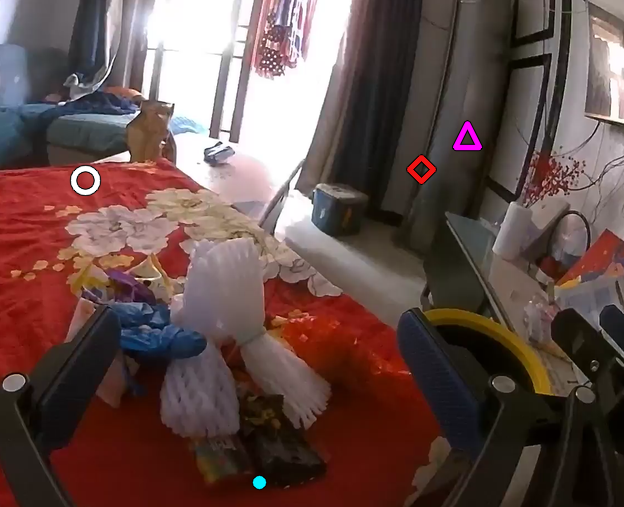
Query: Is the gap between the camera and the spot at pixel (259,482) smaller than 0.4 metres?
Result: yes
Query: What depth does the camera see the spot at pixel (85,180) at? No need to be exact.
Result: about 0.54 metres
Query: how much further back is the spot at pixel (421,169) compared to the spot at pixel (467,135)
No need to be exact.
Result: about 0.29 metres
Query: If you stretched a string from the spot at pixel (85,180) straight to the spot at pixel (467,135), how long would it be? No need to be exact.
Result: about 1.88 metres
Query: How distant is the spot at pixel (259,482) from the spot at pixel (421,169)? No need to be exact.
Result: about 2.10 metres
